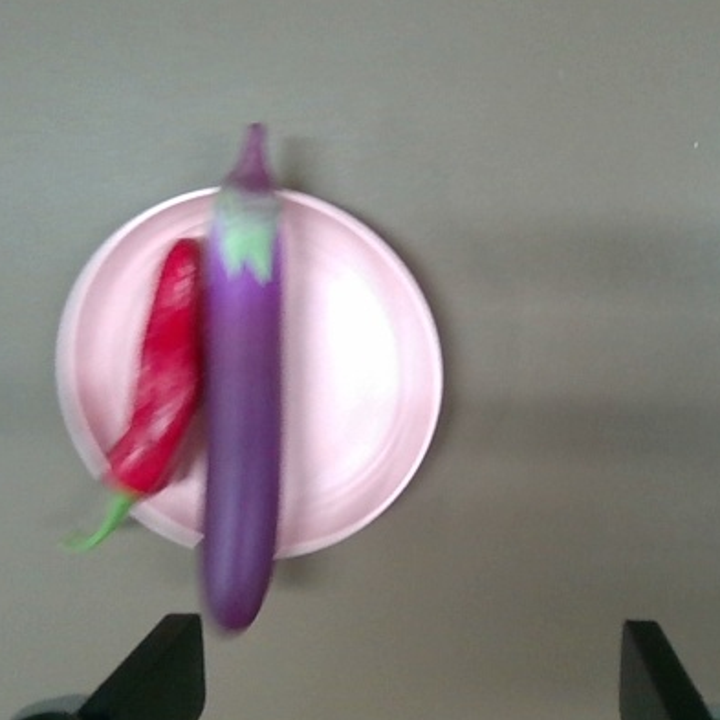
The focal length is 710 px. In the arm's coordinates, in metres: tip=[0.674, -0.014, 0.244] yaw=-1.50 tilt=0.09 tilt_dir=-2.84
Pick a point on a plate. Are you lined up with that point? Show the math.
Plate: pixel (363, 367)
Where the gripper would land: (429, 434)
Gap right in the image ≈ -0.036 m
Gap up in the image ≈ 0.035 m
Image right, in the arm's axes = (cos(yaw), sin(yaw)) = (cos(-1.50), sin(-1.50)) = (0.071, -0.997)
Image up, in the arm's axes = (-sin(yaw), cos(yaw)) = (0.997, 0.071)
Move = gap right × image right + gap up × image up = -0.036 × (0.071, -0.997) + 0.035 × (0.997, 0.071) = (0.032, 0.038) m
New position = tip + move = (0.674, -0.014) + (0.032, 0.038) = (0.706, 0.024) m
Length of the move = √(0.032² + 0.038²) = 0.050 m
Lined up (within 0.02 m)? 0.050 ≥ 0.02, so no
